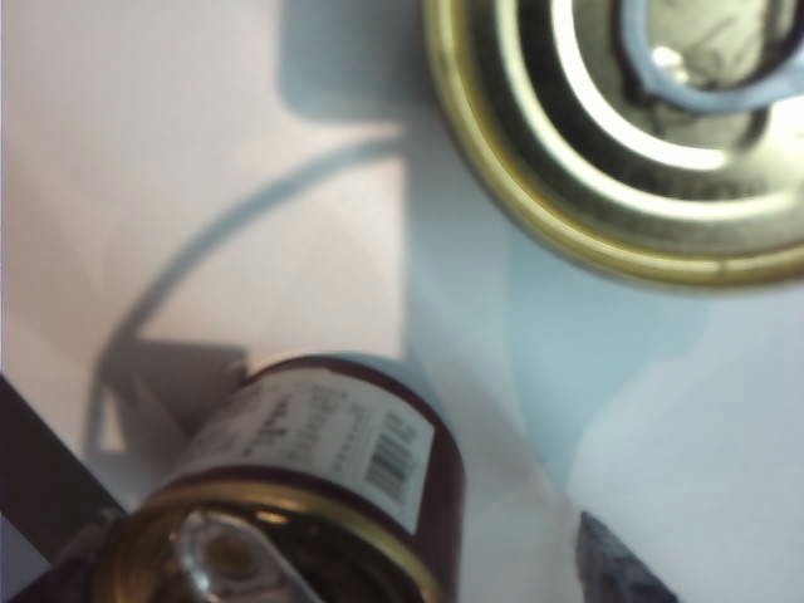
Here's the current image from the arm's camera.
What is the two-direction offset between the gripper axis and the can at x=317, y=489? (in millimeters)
3 millimeters to the left, then 20 millimeters up

